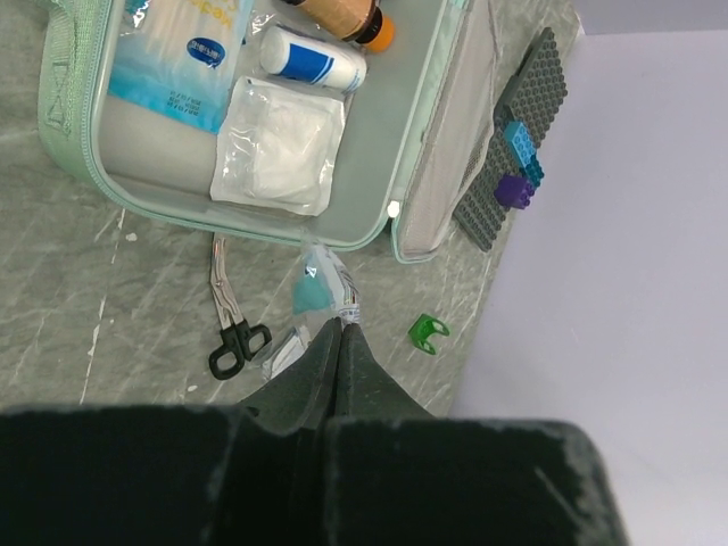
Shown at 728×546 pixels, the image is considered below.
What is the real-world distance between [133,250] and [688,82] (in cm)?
75.2

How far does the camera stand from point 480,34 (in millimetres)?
404

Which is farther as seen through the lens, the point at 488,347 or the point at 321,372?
the point at 488,347

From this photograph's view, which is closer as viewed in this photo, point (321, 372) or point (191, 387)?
point (321, 372)

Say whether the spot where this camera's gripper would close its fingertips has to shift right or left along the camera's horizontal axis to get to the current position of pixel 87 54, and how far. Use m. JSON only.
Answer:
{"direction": "left", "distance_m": 0.114}

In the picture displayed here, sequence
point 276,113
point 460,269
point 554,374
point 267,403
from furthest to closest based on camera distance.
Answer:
point 554,374 → point 460,269 → point 276,113 → point 267,403

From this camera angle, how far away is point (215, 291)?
14.18 inches

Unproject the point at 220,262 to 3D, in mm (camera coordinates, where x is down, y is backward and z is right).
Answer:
(-11, -355, -113)

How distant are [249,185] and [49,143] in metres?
0.13

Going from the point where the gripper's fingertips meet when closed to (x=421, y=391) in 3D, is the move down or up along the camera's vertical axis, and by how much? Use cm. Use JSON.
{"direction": "down", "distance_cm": 16.1}

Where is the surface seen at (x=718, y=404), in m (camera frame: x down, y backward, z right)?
(0.168, -0.577, 0.466)

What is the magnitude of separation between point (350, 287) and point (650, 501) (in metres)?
0.68

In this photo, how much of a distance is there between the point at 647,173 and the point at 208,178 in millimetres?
635

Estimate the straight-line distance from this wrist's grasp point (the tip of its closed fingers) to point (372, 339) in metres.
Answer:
0.40

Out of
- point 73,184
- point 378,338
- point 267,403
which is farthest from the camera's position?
point 378,338

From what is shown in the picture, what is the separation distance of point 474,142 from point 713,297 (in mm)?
406

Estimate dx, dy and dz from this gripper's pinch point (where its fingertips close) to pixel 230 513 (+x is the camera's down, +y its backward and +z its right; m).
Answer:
(0.001, 0.115, -0.004)

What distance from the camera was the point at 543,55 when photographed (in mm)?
599

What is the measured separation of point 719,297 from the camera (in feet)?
1.92

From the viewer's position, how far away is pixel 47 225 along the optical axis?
26.4 centimetres

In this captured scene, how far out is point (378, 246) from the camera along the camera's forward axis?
497 mm

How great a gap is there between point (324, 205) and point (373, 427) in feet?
1.21

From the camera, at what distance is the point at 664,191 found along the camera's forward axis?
0.64 meters

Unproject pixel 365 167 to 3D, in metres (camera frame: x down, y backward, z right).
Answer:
(-0.091, -0.375, 0.003)

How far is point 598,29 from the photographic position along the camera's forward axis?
69.8cm

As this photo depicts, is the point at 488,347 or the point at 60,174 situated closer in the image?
the point at 60,174

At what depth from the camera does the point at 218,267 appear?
355 millimetres
